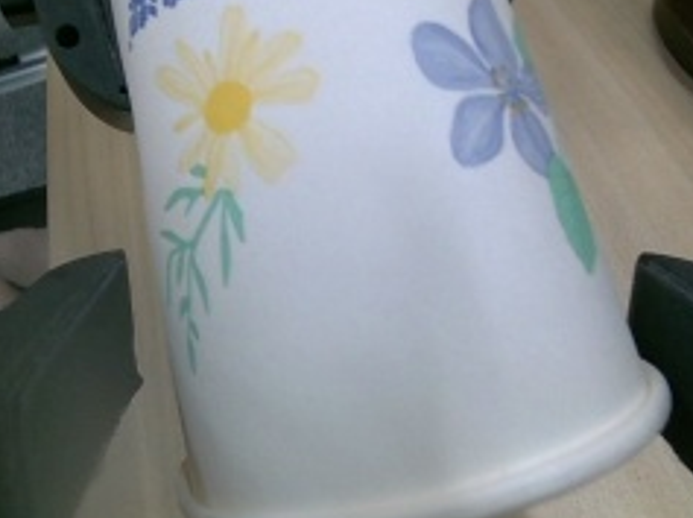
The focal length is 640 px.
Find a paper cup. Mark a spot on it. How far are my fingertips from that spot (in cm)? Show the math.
Where the fingertips would meet: at (370, 294), depth ≈ 11.2 cm
Paper cup: at (413, 381), depth ≈ 6.0 cm
Forward = object depth − fingertip depth = 6.0 − 11.2 = -5.2 cm
Right of the fingertips ≈ 0.0 cm
Down from the fingertips ≈ 0.4 cm
Total distance = √(forward² + right² + down²) = √((-5.2)² + 0.0² + 0.4²) = 5.2 cm
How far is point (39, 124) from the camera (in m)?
1.273
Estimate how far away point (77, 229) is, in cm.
20.2
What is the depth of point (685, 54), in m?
0.198
